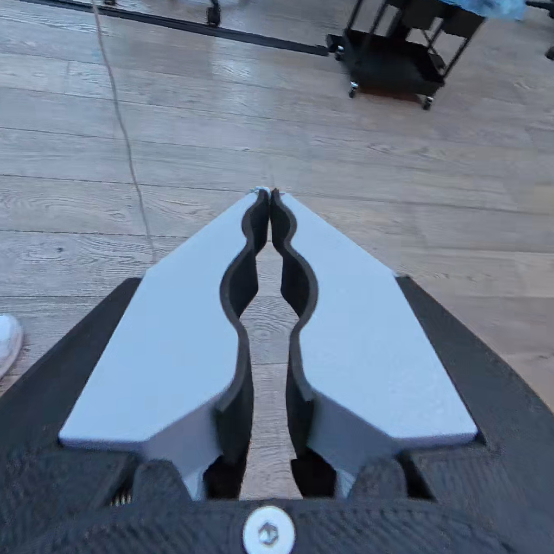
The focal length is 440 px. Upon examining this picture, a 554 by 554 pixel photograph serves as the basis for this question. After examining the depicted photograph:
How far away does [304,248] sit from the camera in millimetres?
104

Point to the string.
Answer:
(103, 49)

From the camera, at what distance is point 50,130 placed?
1.155m

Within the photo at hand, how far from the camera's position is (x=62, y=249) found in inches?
39.37

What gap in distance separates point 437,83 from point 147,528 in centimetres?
184.4

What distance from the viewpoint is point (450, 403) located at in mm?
72

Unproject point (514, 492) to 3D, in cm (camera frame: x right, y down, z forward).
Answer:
(3.1, 2.8, 6.1)

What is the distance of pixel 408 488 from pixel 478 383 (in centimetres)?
2.2

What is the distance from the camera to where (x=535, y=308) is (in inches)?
51.30

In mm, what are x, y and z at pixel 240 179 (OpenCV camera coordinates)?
(-108, -293, 1246)

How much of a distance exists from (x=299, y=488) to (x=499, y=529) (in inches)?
35.83

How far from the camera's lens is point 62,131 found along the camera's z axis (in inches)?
45.79

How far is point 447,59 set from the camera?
1.985 m

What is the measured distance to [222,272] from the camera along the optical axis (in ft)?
0.318
